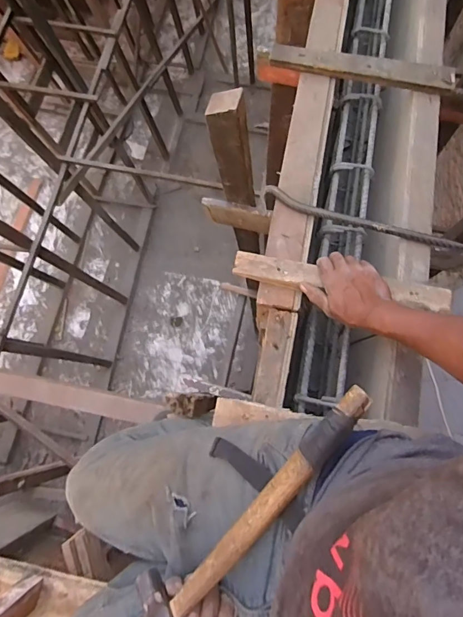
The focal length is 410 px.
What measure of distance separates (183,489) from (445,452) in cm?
30.8

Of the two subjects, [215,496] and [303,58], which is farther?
[303,58]

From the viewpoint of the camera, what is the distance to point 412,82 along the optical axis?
0.678 m

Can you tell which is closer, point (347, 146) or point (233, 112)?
point (233, 112)

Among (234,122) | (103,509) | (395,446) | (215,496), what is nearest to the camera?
(395,446)

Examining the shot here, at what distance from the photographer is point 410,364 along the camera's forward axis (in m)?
0.635

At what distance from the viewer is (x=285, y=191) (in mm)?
698

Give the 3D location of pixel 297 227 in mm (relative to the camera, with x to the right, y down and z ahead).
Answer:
(116, -145, 684)

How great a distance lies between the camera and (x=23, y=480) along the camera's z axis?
80.86 inches

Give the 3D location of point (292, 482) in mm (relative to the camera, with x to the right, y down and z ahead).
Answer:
(71, 185, 484)

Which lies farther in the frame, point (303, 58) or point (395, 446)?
point (303, 58)

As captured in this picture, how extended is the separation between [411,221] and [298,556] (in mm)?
513

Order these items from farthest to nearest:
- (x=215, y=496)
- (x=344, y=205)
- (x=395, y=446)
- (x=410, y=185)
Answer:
(x=344, y=205) > (x=410, y=185) > (x=215, y=496) > (x=395, y=446)

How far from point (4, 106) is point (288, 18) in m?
1.498

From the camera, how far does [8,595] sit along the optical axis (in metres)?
0.929

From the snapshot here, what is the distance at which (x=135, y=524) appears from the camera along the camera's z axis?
0.573 meters

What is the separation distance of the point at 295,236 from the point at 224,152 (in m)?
0.325

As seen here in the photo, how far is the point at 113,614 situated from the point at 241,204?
2.877ft

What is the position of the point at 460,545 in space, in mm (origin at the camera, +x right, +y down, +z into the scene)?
(126, 125, 236)

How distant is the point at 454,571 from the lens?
22.9 cm

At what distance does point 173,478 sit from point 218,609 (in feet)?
0.455

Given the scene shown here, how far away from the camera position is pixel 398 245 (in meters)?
0.672

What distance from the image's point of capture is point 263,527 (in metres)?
0.485
